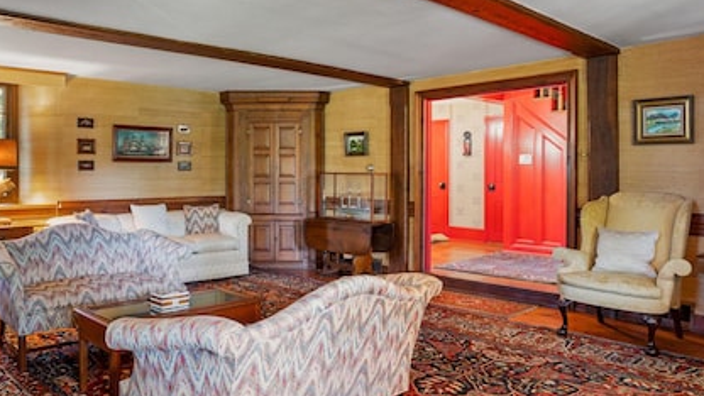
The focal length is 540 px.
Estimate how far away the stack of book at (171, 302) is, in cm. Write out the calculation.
Opposite edges: (148, 304), (190, 301)
Real span: about 25.3 cm
Apparent span = sqrt((190 - 148)^2 + (304 - 301)^2) = 42 px
Depth = focal length * real span / apparent span = 540 * 25.3 / 42 = 325.3 cm
